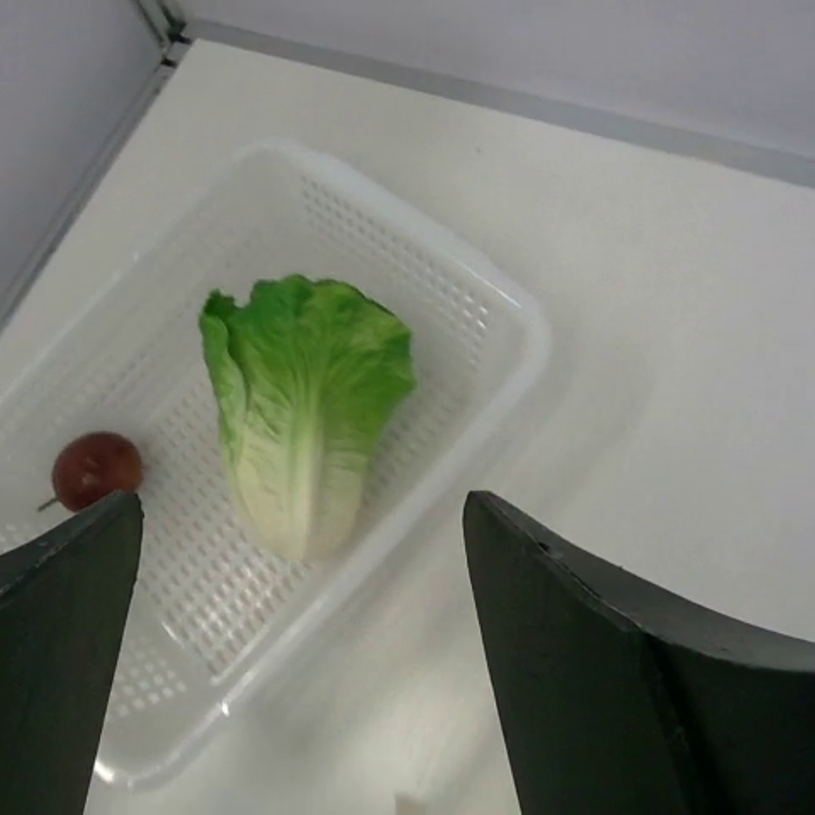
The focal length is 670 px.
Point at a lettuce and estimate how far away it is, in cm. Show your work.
Pixel: (304, 408)
Edge pixels: (294, 275), (346, 542)
Apparent size = sqrt((346 - 294)^2 + (542 - 275)^2) = 272 px
Physical size ≈ 16.5 cm
Distance from the camera = focal length * physical size / apparent size = 670 * 16.5 / 272 = 40.6 cm
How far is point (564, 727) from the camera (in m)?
0.092
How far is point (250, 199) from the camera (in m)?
0.476
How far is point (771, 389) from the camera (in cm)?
40.8
